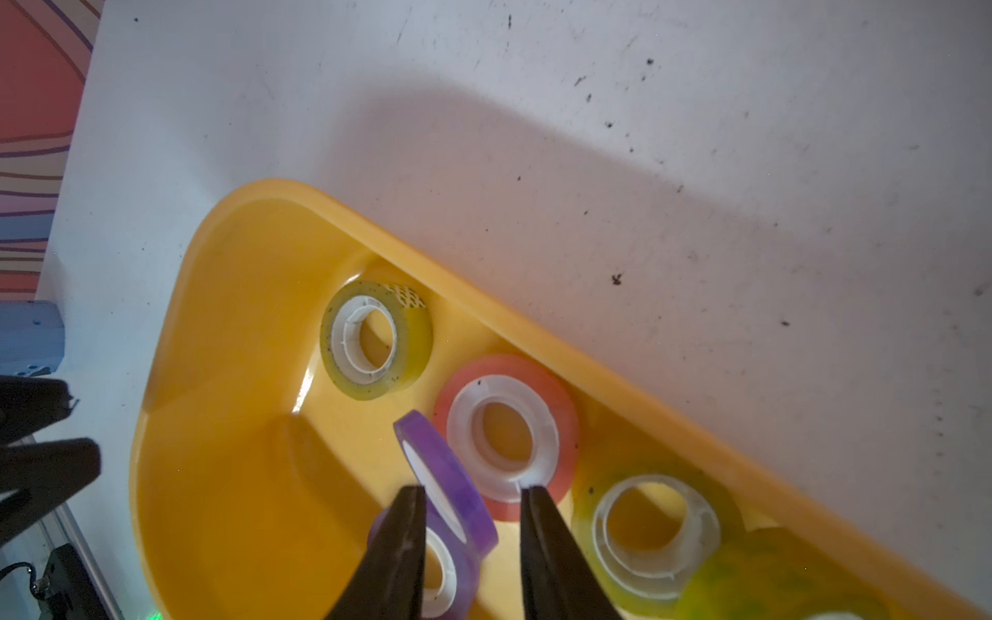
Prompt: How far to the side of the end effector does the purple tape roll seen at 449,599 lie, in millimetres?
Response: 14 mm to the left

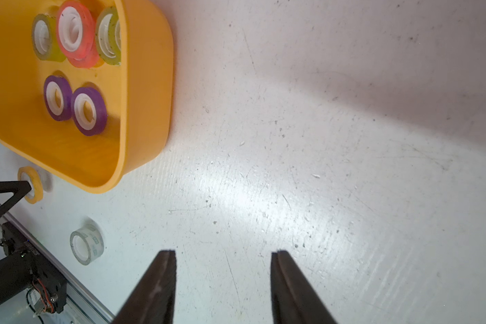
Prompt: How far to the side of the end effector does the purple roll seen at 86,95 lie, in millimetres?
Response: 167 mm to the left

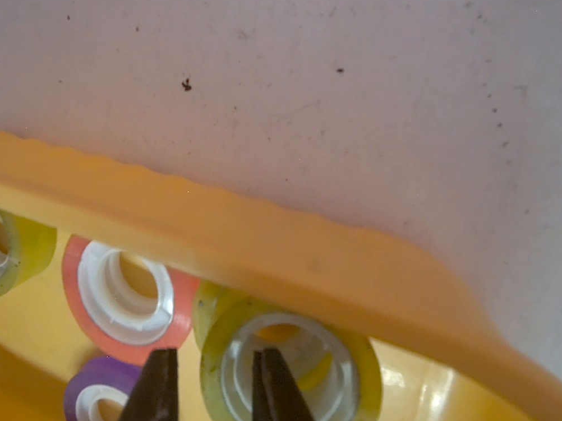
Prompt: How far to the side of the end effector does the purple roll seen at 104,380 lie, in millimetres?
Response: 53 mm to the left

